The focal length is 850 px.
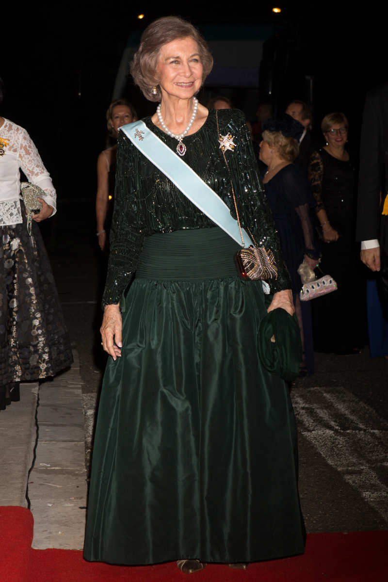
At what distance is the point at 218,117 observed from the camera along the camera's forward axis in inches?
136

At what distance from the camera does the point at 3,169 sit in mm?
5301

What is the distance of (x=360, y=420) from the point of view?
574 centimetres

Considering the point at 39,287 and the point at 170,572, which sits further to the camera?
the point at 39,287

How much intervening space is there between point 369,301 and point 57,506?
3.75m

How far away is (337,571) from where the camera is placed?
3559 millimetres

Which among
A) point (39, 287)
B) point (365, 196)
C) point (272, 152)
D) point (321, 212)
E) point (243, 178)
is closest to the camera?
point (243, 178)

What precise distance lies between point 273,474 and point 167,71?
1.68 metres

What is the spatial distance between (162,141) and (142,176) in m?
0.16

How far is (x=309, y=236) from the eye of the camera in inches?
261

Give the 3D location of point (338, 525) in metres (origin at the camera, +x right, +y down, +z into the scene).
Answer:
(0.70, 1.13, 4.09)

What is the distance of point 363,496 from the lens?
444 cm

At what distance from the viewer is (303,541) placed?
138 inches

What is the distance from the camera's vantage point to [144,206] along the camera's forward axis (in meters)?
3.42

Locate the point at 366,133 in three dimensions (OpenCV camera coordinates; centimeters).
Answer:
(84, -77, 414)

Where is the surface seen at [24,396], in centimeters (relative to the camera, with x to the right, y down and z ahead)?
(-121, 75, 606)

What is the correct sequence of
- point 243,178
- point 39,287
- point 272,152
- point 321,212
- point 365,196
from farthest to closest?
point 321,212 → point 272,152 → point 39,287 → point 365,196 → point 243,178

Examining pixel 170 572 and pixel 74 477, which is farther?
pixel 74 477

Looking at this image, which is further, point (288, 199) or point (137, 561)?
point (288, 199)

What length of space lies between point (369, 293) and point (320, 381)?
89 cm

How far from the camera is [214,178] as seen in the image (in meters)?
3.38

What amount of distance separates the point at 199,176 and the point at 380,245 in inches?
49.2

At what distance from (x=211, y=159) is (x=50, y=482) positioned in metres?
2.12
